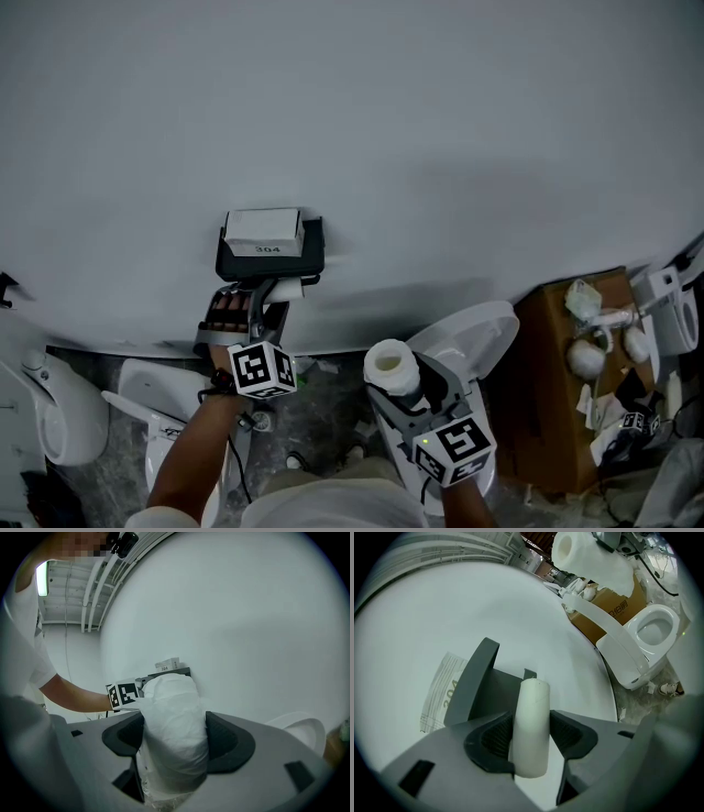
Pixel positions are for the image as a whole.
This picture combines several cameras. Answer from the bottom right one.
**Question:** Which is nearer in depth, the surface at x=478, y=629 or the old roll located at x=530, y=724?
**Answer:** old roll located at x=530, y=724

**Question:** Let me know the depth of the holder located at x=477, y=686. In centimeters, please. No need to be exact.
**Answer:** 7

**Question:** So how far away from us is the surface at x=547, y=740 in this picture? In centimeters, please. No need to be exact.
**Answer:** 8

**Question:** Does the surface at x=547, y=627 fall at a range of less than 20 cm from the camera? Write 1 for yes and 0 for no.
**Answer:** 0

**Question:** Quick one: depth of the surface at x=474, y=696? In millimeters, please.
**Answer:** 67

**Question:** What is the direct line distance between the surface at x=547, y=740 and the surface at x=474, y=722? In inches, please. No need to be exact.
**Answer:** 3

